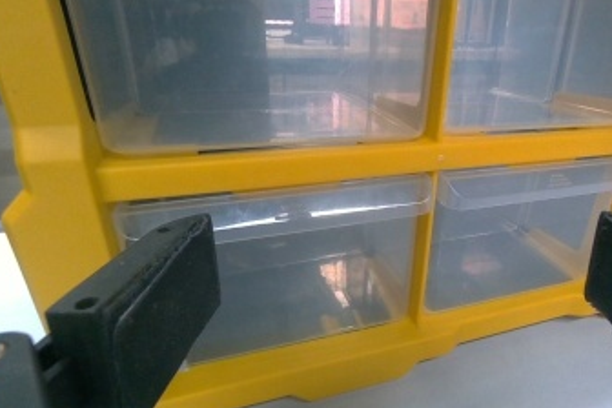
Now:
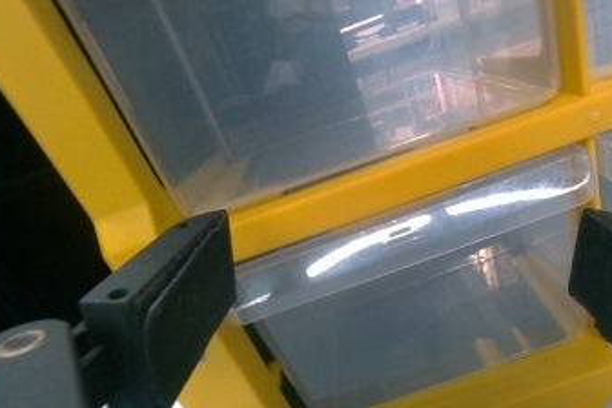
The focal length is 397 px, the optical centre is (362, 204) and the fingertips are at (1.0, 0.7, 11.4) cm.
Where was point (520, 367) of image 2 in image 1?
[349, 337]
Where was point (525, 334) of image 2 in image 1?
[361, 315]
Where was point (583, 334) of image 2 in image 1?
[403, 318]
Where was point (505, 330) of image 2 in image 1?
[347, 311]
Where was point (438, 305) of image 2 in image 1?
[295, 285]
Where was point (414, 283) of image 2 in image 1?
[280, 264]
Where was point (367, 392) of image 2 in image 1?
[222, 345]
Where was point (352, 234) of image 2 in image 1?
[251, 199]
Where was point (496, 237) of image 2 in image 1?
[359, 229]
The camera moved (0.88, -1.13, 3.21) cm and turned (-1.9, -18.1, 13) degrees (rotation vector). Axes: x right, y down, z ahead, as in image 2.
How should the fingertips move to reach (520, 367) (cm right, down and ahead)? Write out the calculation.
In image 1: (349, 337)
Lens distortion: small
With the camera's turn undone = (349, 337) rotated by (1.9, 18.1, -13) degrees = (507, 314)
Disparity in y = 314 - 367 = -53 px
Pixels from centre = 314 - 204 = 110 px
Depth = (focal length × move down - pixels from centre × move ahead) / disparity = (397 × (-1.13) - 110 × 3.21) / (-53) = (-448.61 - 353.1) / (-53) = -801.71 / (-53) = 15.1 cm
Right of the camera = (x - centre x) × depth / focal length = (520 - 362) × 15.1 / 397 = 6.0 cm
Down from the camera = (y - centre y) × depth / focal length = (367 - 204) × 15.1 / 397 = 6.2 cm
Offset = (right, down, depth) - fingertips = (6.0, 6.2, 15.1) - (1.0, 0.7, 11.4) = (5.0, 5.5, 3.7) cm
Between the fingers? no
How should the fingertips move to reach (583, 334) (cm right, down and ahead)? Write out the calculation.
In image 1: (403, 318)
Lens distortion: small
With the camera's turn undone = (403, 318) rotated by (1.9, 18.1, -13) degrees = (563, 286)
Disparity in y = 286 - 334 = -48 px
Pixels from centre = 286 - 204 = 82 px
Depth = (focal length × move down - pixels from centre × move ahead) / disparity = (397 × (-1.13) - 82 × 3.21) / (-48) = (-448.61 - 263.22) / (-48) = -711.83 / (-48) = 14.8 cm
Right of the camera = (x - centre x) × depth / focal length = (583 - 362) × 14.8 / 397 = 8.2 cm
Down from the camera = (y - centre y) × depth / focal length = (334 - 204) × 14.8 / 397 = 4.8 cm
Offset = (right, down, depth) - fingertips = (8.2, 4.8, 14.8) - (1.0, 0.7, 11.4) = (7.2, 4.1, 3.4) cm
Between the fingers? no
